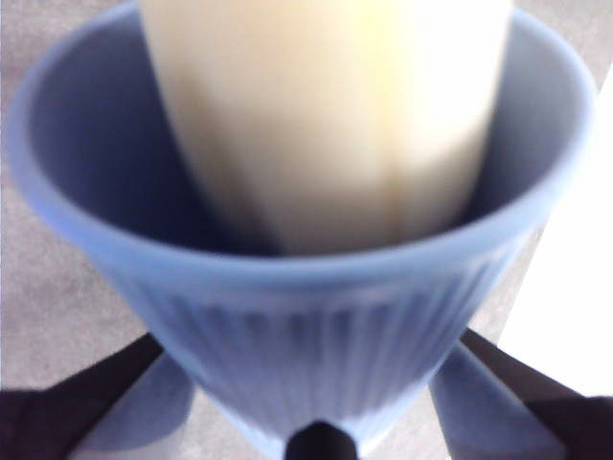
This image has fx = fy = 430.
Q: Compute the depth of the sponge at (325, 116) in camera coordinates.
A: 96 mm
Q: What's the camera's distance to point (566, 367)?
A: 675 mm
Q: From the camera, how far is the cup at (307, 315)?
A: 53 mm
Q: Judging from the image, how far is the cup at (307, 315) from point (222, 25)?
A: 64 mm
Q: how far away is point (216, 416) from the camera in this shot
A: 277 mm
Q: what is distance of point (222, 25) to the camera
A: 86 mm
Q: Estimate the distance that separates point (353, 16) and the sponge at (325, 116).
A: 20 mm
